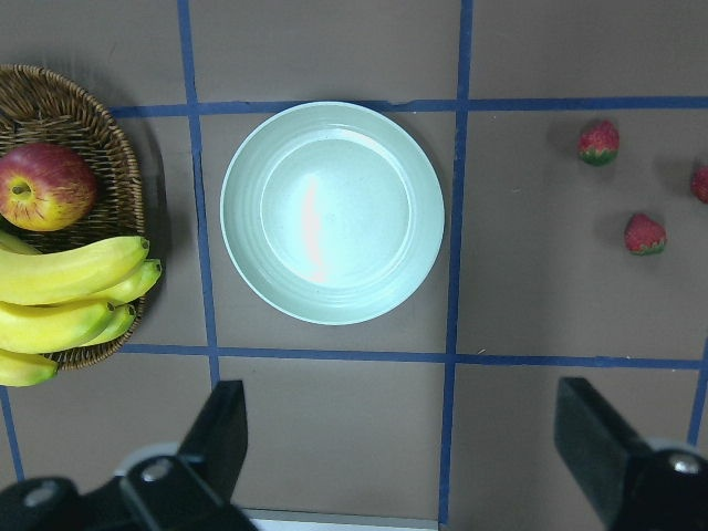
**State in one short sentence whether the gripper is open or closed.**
The gripper is open.

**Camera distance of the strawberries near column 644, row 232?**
around 43.7 cm

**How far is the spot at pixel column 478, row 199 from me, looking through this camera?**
around 46.4 cm

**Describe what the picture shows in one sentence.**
A gripper is above a grey tiled surface with blue lines, where there is an empty pale green plate, a wicker basket holding an apple and bananas, and a few strawberries.

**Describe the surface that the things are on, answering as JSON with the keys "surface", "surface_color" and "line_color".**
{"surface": "tiled", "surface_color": "grey", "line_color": "blue"}

